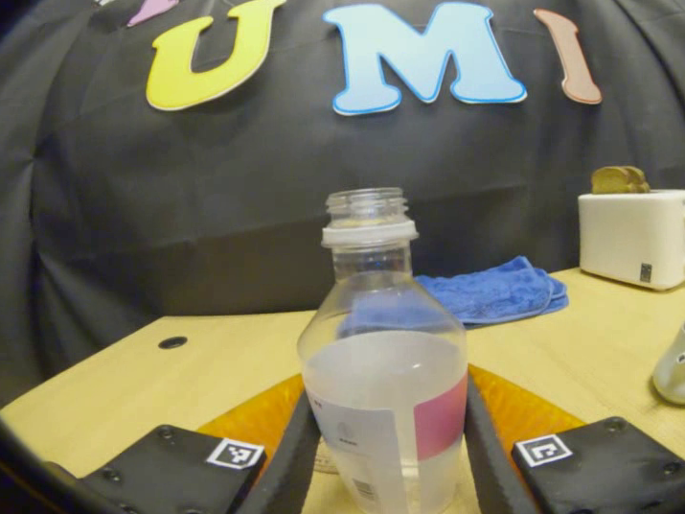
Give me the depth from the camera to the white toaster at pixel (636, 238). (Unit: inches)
12.6 inches
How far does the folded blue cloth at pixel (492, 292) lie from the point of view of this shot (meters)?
0.419 meters
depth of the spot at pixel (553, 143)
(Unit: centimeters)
46.4 centimeters
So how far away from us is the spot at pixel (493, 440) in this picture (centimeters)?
7.0 centimeters
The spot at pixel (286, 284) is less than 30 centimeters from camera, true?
no
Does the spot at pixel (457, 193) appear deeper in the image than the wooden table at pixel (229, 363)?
yes
